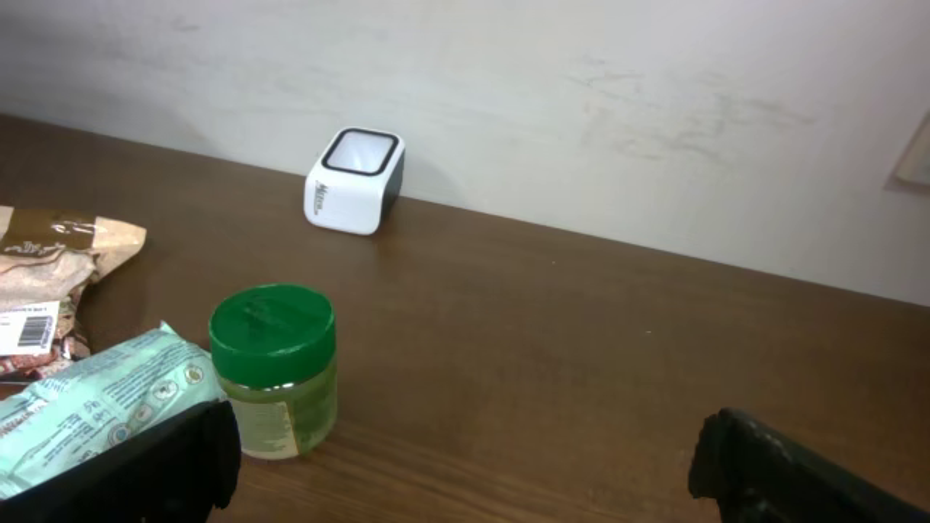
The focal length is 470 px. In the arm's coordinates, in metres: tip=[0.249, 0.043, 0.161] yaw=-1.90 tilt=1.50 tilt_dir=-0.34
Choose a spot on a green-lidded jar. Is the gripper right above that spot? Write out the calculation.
Green-lidded jar: at (272, 321)
Going straight down, the gripper lands: below the picture
Error right in the picture ≈ -0.093 m
Error up in the picture ≈ 0.144 m
Picture right, in the arm's axes = (cos(yaw), sin(yaw)) = (cos(-1.90), sin(-1.90)) = (-0.323, -0.946)
Picture up, in the arm's axes = (-sin(yaw), cos(yaw)) = (0.946, -0.323)
Move = error right · picture right + error up · picture up = -0.093 · (-0.323, -0.946) + 0.144 · (0.946, -0.323) = (0.166, 0.041) m
Target = tip + move = (0.249, 0.043) + (0.166, 0.041) = (0.415, 0.084) m
Length of the move = √(0.166² + 0.041²) = 0.171 m
Lined up (within 0.02 m)? 0.171 ≥ 0.02, so no
